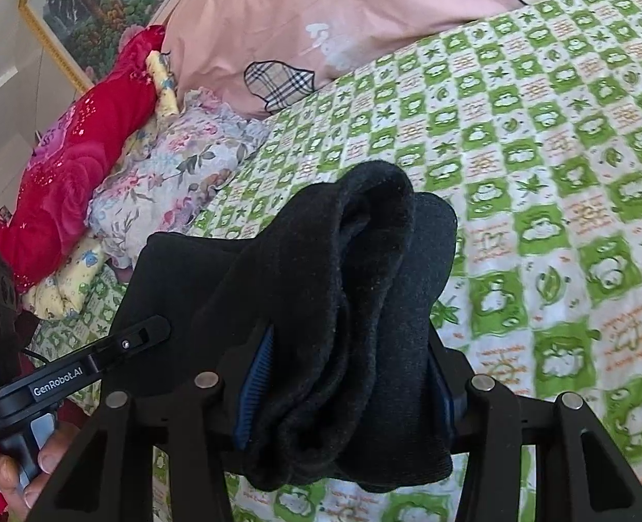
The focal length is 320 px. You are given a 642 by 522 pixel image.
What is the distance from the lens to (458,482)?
12.9 cm

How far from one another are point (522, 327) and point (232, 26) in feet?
2.175

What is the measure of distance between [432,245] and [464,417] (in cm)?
7.0

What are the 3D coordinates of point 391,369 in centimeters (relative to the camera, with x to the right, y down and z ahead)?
(2.1, 3.4, 9.4)

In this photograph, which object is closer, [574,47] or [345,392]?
[345,392]

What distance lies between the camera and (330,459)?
8.4 centimetres

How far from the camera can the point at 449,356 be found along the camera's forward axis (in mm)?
91

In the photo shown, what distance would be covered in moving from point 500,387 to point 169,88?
83.9 centimetres

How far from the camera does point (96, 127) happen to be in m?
0.506

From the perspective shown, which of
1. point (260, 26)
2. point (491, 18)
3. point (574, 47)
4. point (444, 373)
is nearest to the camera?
point (444, 373)

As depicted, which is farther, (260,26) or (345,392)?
(260,26)

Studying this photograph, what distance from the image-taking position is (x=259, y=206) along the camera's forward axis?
0.470 metres

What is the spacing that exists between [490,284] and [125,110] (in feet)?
2.481

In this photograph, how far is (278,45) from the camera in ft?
1.606

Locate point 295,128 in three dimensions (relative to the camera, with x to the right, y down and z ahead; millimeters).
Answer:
(-49, -236, 531)

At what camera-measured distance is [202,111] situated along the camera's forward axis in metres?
0.668

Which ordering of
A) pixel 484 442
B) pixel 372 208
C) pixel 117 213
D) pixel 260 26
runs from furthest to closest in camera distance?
1. pixel 117 213
2. pixel 260 26
3. pixel 372 208
4. pixel 484 442

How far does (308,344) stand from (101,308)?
0.664 m

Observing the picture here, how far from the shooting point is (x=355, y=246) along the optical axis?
107mm

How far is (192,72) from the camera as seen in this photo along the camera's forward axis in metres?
0.586

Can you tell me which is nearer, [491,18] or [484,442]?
[484,442]

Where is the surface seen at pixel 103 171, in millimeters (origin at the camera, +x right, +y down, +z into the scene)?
(-461, -176, 534)

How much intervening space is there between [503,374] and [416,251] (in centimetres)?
10.7
